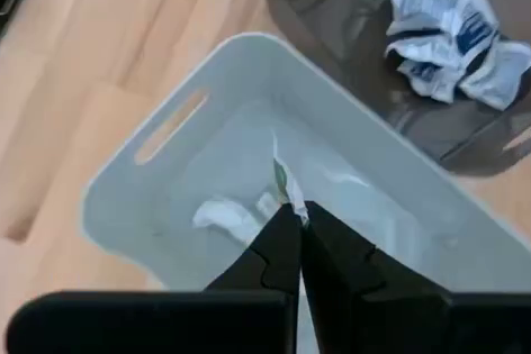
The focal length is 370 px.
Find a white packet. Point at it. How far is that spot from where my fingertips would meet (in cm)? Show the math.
Where the fingertips would meet: pixel (296, 216), depth: about 10.9 cm
White packet: pixel (491, 85), depth: about 24.4 cm
Forward = object depth - fingertip depth = 24.4 - 10.9 = 13.5 cm
Right of the fingertips: about 14.4 cm
Down from the fingertips: about -6.4 cm
Distance = sqrt(forward^2 + right^2 + down^2) = sqrt(13.5^2 + 14.4^2 + (-6.4)^2) = 20.8 cm
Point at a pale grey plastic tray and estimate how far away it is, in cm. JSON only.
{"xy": [363, 172], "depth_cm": 24.4}
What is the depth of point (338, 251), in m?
0.07
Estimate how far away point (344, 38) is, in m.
0.27
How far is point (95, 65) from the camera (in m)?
0.28
